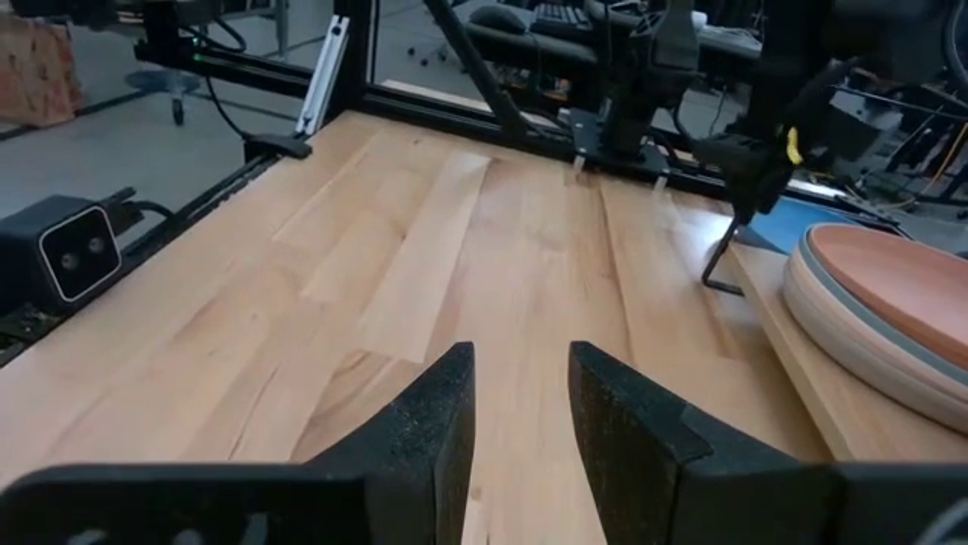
Fingertips to the terracotta brown plate at (905, 279), what's the distance? 34.3 centimeters
